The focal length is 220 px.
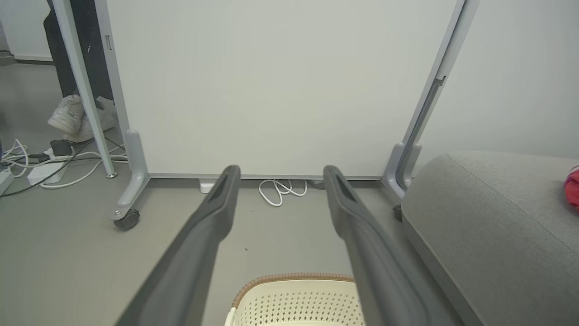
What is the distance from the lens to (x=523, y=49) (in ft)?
2.35

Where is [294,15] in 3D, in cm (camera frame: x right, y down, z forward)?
(1.2, -38.2, 59.1)

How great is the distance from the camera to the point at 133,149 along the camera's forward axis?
703 mm

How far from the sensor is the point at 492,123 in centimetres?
86.7

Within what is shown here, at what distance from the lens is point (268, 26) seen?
1.955ft

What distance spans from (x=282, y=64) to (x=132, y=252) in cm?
67.4

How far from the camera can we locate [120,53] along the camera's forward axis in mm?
574

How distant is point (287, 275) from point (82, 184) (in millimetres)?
856

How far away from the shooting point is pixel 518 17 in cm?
65.9

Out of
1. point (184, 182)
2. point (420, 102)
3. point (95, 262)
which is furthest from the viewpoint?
point (184, 182)

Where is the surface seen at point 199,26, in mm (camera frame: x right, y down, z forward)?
(-239, -342, 572)

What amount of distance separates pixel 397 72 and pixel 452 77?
0.21 metres

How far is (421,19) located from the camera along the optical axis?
64.2 centimetres

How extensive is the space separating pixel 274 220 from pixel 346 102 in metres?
0.47

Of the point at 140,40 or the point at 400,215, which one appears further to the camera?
the point at 400,215

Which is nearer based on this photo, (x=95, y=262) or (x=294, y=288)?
(x=294, y=288)

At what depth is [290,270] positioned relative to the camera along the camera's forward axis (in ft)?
1.96

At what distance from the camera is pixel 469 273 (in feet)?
1.48

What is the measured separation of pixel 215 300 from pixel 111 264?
0.30 metres

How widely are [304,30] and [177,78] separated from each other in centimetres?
38.4

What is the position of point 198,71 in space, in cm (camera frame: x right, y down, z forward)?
(-26.1, -24.4, 62.6)

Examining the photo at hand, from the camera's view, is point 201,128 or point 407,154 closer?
point 201,128

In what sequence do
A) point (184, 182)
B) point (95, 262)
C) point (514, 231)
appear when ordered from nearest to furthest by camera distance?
1. point (514, 231)
2. point (95, 262)
3. point (184, 182)
